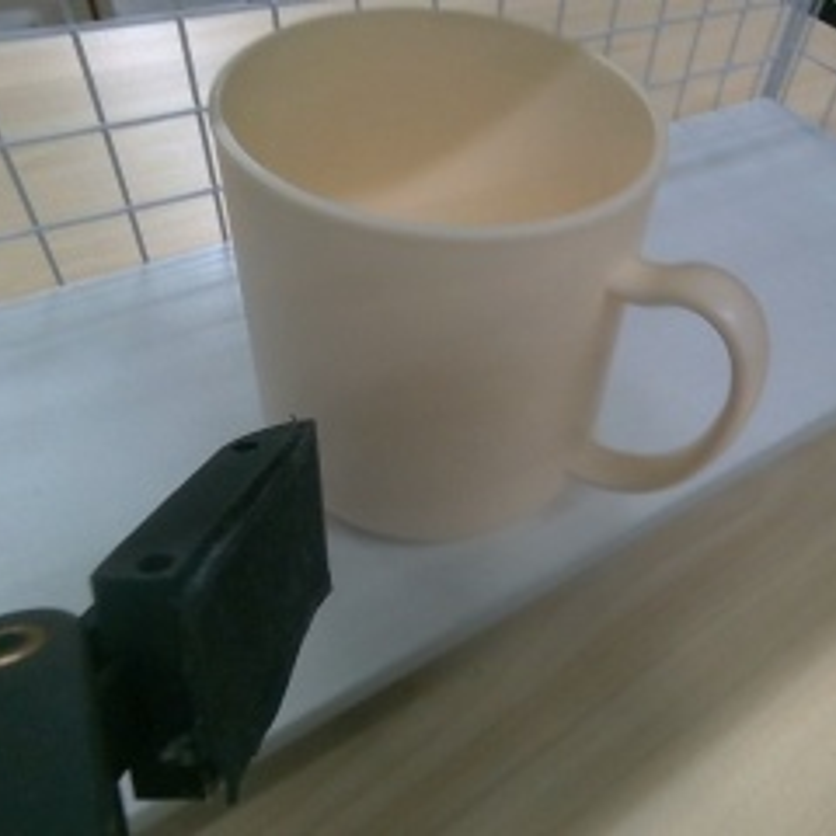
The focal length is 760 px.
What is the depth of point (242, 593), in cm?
7.4
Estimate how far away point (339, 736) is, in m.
0.166
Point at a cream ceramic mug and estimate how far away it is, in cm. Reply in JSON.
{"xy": [440, 144], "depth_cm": 17.4}
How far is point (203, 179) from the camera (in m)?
0.289
